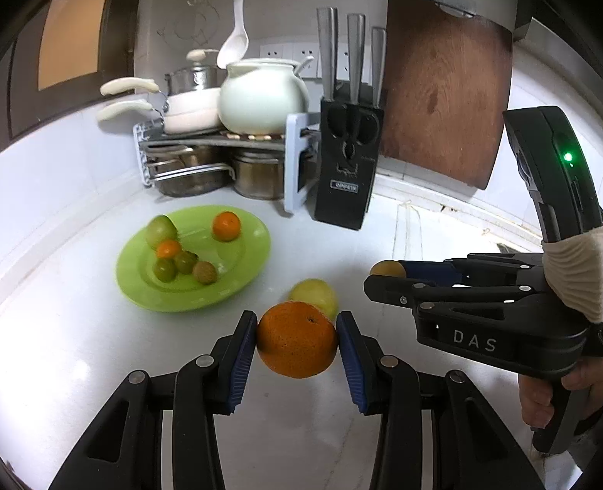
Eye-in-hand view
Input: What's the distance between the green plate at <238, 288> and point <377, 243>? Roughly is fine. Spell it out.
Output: nine inches
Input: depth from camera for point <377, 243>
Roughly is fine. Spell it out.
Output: fourteen inches
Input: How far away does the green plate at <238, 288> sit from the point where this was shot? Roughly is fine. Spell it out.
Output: nine inches
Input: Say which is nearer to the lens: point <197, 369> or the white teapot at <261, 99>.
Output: point <197, 369>
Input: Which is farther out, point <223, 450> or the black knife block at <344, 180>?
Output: the black knife block at <344, 180>
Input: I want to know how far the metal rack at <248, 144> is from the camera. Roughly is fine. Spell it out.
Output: thirteen inches
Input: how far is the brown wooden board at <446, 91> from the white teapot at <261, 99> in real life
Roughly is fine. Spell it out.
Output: thirteen inches
